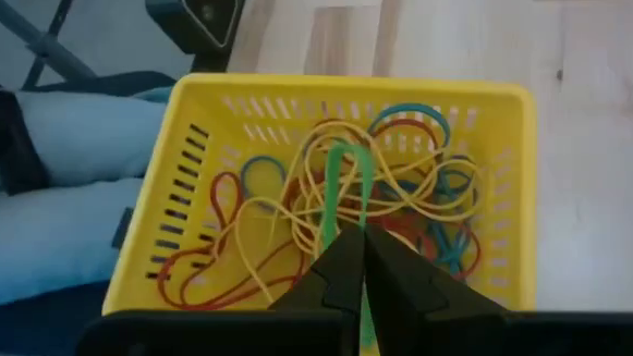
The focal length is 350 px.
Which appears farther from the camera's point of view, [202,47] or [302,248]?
[202,47]

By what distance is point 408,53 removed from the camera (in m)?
0.206

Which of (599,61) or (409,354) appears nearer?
(409,354)

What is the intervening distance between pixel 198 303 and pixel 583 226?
183 millimetres

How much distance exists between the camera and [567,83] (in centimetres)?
17.9

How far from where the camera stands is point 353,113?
158mm

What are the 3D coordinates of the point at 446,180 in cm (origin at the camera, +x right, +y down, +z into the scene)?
(6.2, 0.1, 16.6)

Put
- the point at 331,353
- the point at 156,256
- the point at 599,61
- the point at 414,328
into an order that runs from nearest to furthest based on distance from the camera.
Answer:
the point at 331,353 < the point at 414,328 < the point at 156,256 < the point at 599,61

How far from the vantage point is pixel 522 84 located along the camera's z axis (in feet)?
0.604

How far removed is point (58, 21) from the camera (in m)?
1.581

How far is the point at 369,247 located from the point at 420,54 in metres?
0.153

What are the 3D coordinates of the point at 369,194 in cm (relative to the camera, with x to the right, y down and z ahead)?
(2.6, 0.8, 16.8)

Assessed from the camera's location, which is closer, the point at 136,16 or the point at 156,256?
the point at 156,256

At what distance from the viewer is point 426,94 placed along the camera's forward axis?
0.137m

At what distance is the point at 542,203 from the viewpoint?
164 mm

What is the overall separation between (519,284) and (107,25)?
5.907 ft

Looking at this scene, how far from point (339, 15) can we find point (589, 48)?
5.61 inches

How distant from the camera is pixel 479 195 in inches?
6.11

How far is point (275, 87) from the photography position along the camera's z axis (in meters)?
0.155

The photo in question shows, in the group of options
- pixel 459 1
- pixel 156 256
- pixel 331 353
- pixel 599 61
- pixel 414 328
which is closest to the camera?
pixel 331 353

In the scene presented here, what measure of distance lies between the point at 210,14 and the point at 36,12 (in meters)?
1.975

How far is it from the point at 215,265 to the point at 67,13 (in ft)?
6.260

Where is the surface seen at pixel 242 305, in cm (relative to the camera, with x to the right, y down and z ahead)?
(-3.6, 6.3, 17.5)
